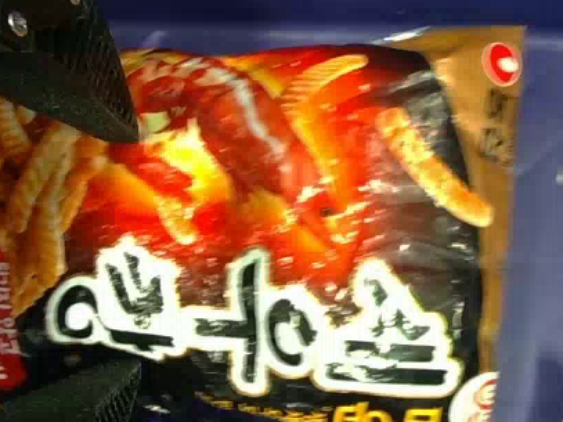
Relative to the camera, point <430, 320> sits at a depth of 152 mm.
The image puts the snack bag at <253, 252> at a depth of 164 mm.
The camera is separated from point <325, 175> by 161 mm.
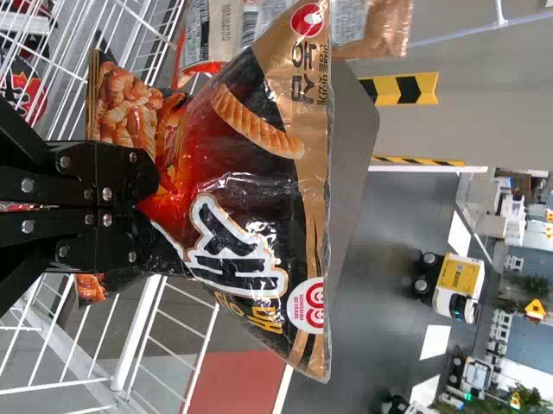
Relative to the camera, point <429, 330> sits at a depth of 4886 mm.
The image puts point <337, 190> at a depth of 1027 mm.
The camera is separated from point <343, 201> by 1061 mm.
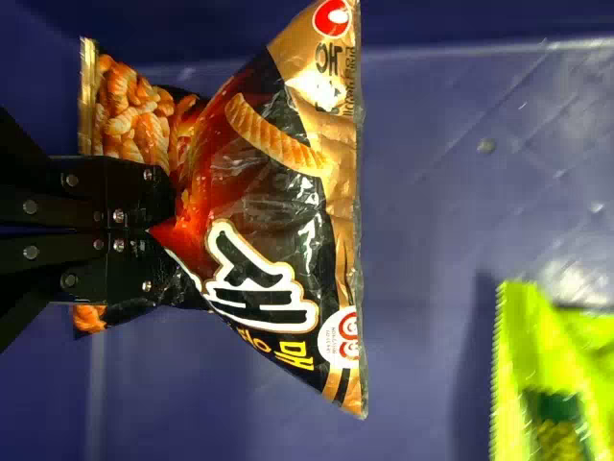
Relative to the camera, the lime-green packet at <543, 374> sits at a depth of 163 mm.
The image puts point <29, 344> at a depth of 201 mm.
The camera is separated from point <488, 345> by 201 mm.
